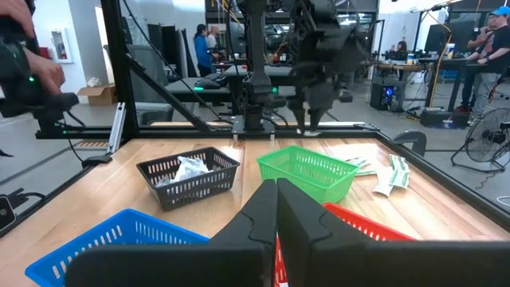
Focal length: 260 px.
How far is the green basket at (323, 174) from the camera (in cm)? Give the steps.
True size ≈ 17.0 cm
Opposite edges: (258, 158), (349, 188)
Size in pixels = √((349 − 258)² + (188 − 158)²) = 96 px
Distance from the camera = focal length × true size ÷ size in pixels = 260 × 17.0 ÷ 96 = 46.0 cm
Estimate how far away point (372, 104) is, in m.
3.94
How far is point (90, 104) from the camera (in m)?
3.99
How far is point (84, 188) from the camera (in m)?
0.49
